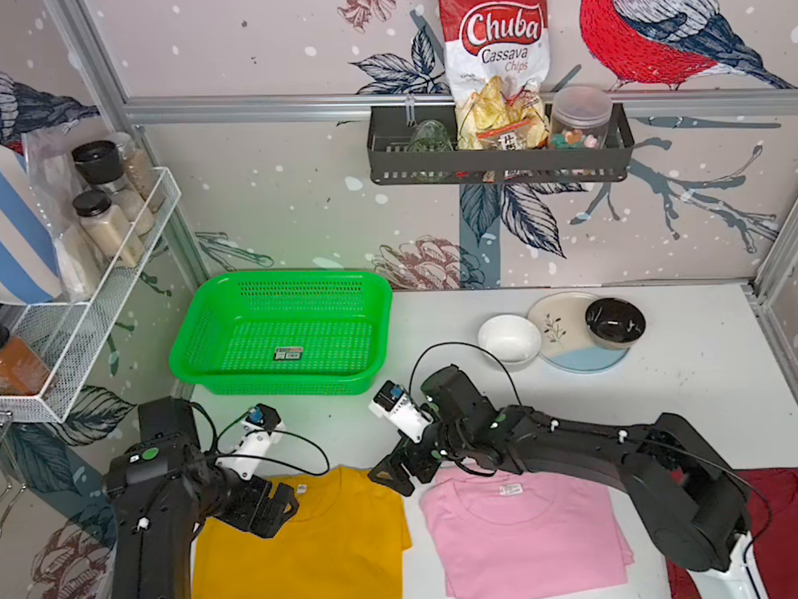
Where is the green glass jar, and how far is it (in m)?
(426, 133), 0.915 m
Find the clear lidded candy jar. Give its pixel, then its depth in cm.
(581, 113), 83.2 cm
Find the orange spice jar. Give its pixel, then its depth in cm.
(6, 365), 62.4 cm
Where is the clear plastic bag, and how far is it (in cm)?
(50, 150), 71.8 cm
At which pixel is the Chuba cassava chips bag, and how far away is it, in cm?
(496, 26), 80.2 cm
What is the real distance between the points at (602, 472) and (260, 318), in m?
0.819
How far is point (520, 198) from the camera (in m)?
1.146
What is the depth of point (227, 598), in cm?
82.6
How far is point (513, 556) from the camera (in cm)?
87.1
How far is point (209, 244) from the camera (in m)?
1.182
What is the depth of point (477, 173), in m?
0.896
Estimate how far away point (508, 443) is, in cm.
69.8
